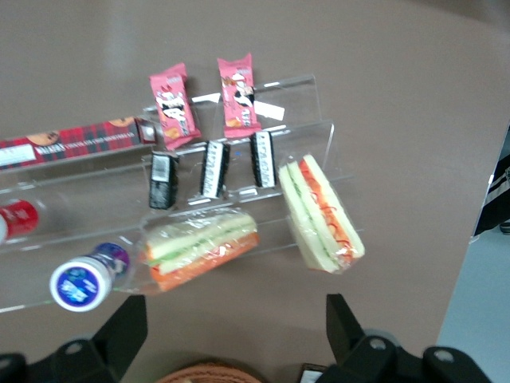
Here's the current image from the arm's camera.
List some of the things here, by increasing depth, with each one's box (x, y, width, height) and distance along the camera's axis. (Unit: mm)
1. wrapped sandwich: [145, 208, 114, 82], 309 mm
2. white bottle: [49, 243, 81, 69], 317 mm
3. wrapped sandwich: [279, 155, 86, 118], 318 mm
4. black wrapped snack: [200, 140, 30, 58], 398 mm
5. black wrapped snack: [149, 152, 29, 58], 399 mm
6. black wrapped snack: [250, 131, 27, 57], 400 mm
7. red bottle: [0, 199, 39, 45], 411 mm
8. red plaid cookie box: [0, 117, 142, 53], 419 mm
9. pink snack packet: [218, 53, 43, 85], 463 mm
10. pink snack packet: [150, 63, 51, 87], 467 mm
11. clear acrylic display stand: [0, 76, 356, 237], 532 mm

